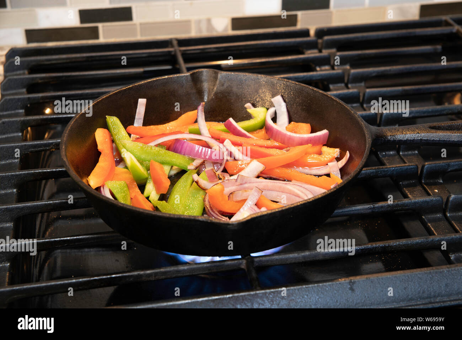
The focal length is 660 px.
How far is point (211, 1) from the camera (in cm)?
79.7
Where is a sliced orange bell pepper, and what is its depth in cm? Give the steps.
Pixel: (274, 158)
Opposite edges: (226, 168), (305, 152)
Apparent size = sqrt((305 - 226)^2 + (168 - 152)^2) = 81 px
Real size ≈ 7.1 cm
Distance from the camera = focal length * real size / apparent size = 660 * 7.1 / 81 = 57.9 cm
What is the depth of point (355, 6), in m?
0.833
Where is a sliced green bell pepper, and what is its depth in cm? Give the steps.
Pixel: (243, 124)
Opposite edges: (189, 132), (266, 116)
Apparent size = sqrt((266 - 189)^2 + (132 - 116)^2) = 79 px
Real size ≈ 7.5 cm
Distance from the camera = focal length * real size / apparent size = 660 * 7.5 / 79 = 62.7 cm
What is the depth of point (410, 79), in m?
0.770
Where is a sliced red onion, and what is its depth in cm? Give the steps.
Pixel: (275, 186)
Opposite edges: (236, 178), (312, 193)
Apparent size = sqrt((312 - 236)^2 + (193 - 178)^2) = 77 px
Real size ≈ 6.5 cm
Distance from the camera = focal length * real size / apparent size = 660 * 6.5 / 77 = 55.7 cm
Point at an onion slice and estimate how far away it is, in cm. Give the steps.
Pixel: (291, 136)
Opposite edges: (264, 126), (325, 143)
Apparent size = sqrt((325 - 264)^2 + (143 - 126)^2) = 63 px
Real size ≈ 5.8 cm
Distance from the camera = focal length * real size / apparent size = 660 * 5.8 / 63 = 60.8 cm
